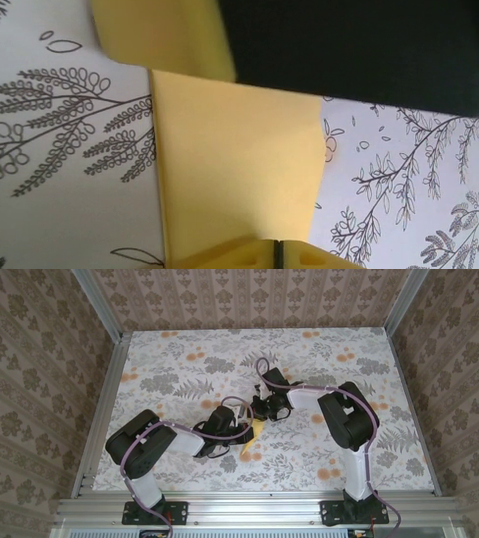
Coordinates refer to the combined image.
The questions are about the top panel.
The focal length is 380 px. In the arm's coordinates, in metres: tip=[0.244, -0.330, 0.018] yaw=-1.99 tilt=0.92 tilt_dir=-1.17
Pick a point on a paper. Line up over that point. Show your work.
Paper: at (238, 169)
Where the gripper would land: (258, 255)
Offset right in the picture: about -0.010 m
Offset up in the picture: about 0.022 m
Picture right, in the arm's axes = (cos(yaw), sin(yaw)) = (cos(-1.99), sin(-1.99)) = (-0.407, -0.913)
Picture up, in the arm's axes = (-sin(yaw), cos(yaw)) = (0.913, -0.407)
Move = offset right * picture right + offset up * picture up = -0.010 * (-0.407, -0.913) + 0.022 * (0.913, -0.407) = (0.024, 0.000) m
New position = tip + move = (0.244, -0.330) + (0.024, 0.000) = (0.268, -0.330) m
Distance to move = sqrt(0.024^2 + 0.000^2) = 0.024 m
Lined up to begin with (within 0.02 m)? 0.024 >= 0.02, so no
